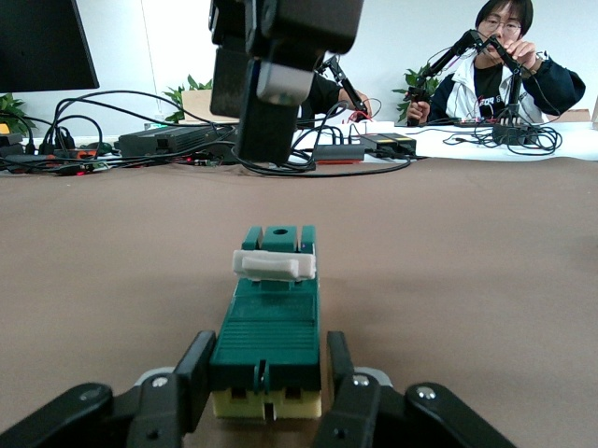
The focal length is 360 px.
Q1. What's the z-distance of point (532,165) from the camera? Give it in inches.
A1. 22.7 in

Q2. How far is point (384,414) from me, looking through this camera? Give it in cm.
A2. 10.6 cm

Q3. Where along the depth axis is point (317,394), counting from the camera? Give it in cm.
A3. 14.1 cm

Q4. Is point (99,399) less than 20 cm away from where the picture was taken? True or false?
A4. True

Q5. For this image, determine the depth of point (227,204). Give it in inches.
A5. 17.1 in

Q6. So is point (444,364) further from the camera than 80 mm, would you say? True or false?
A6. True

